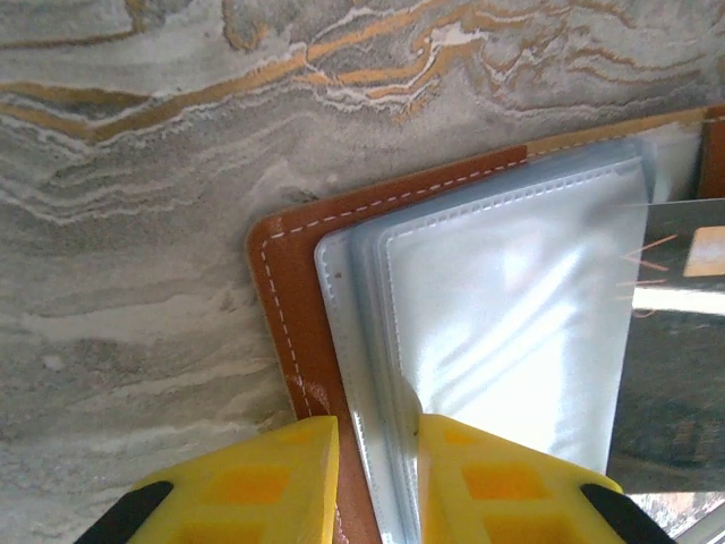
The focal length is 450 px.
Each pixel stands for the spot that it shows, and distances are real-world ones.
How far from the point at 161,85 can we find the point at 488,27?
0.06 m

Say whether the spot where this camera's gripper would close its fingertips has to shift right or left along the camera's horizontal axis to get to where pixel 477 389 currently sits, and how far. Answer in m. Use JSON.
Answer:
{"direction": "right", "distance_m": 0.023}

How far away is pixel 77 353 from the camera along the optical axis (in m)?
0.07

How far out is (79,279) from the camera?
0.217 ft

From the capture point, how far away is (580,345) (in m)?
0.10

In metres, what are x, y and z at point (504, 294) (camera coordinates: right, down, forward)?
(0.028, 0.004, 0.091)

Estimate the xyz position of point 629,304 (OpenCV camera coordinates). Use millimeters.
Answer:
(59, 7, 100)

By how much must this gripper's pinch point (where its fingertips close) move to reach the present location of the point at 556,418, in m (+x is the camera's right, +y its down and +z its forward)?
(0.047, 0.002, 0.019)

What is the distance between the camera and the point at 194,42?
61 millimetres

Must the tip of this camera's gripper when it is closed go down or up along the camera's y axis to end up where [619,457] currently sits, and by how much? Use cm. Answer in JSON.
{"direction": "down", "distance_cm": 1.8}

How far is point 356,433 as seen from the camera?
0.302 feet

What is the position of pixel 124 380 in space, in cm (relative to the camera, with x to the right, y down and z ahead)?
(-4.2, 1.8, 7.5)

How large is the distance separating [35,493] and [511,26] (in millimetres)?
118

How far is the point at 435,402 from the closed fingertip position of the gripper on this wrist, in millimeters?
15

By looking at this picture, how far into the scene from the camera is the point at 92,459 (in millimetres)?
78

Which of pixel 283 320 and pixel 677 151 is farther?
pixel 677 151

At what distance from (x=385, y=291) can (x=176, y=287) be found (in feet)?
0.12

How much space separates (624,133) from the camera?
0.319ft

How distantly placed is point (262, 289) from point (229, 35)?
0.128ft

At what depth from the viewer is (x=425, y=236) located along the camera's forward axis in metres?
0.08

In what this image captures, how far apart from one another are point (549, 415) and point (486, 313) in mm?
40

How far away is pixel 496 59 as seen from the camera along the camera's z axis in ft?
0.27

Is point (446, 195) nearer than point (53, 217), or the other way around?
point (53, 217)

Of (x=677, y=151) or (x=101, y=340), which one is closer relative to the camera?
(x=101, y=340)

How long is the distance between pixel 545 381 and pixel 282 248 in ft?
0.23
